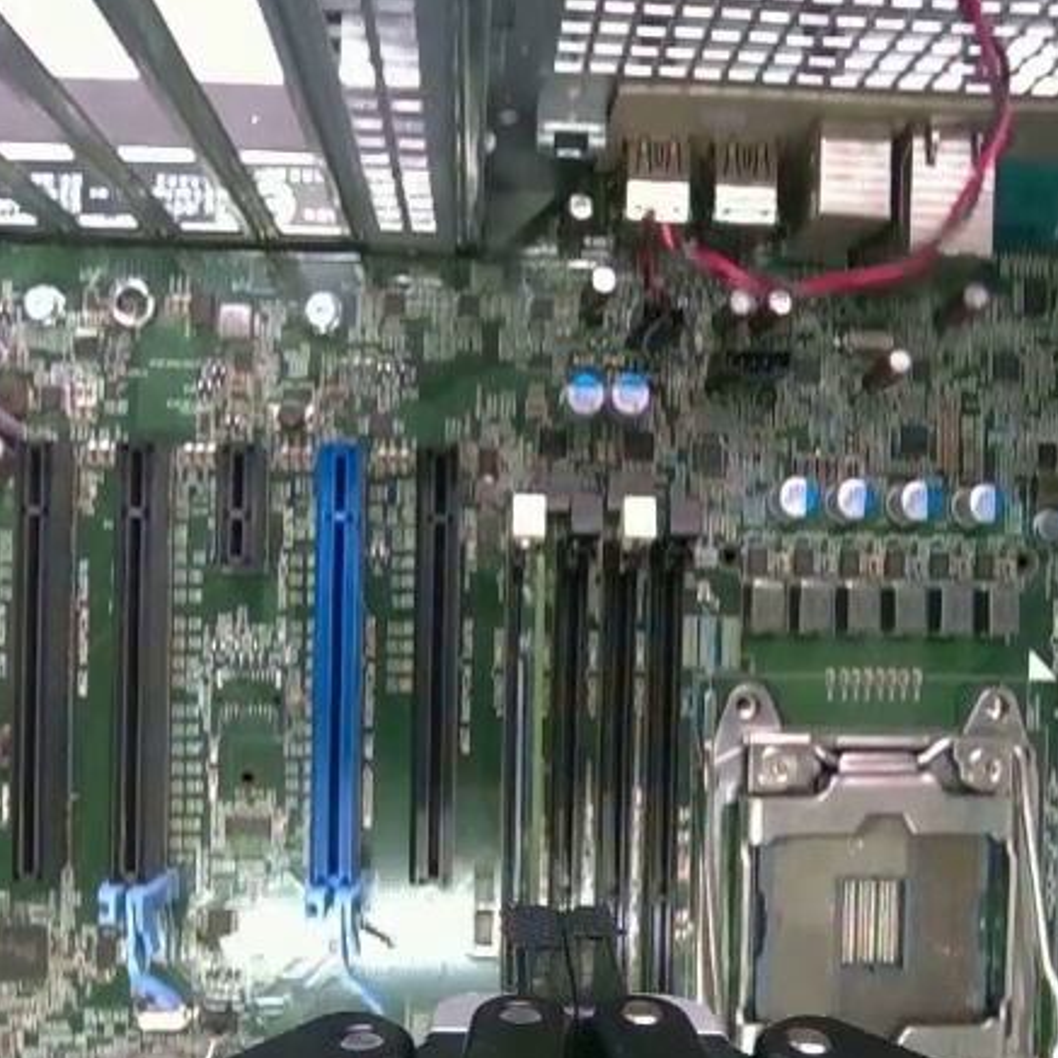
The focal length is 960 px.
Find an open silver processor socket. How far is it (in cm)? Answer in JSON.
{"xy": [880, 909], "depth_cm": 20.9}
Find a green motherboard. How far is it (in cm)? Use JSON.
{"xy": [228, 790], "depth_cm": 20.4}
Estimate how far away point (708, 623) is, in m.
0.209
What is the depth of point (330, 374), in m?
0.206
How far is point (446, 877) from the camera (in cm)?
20.6
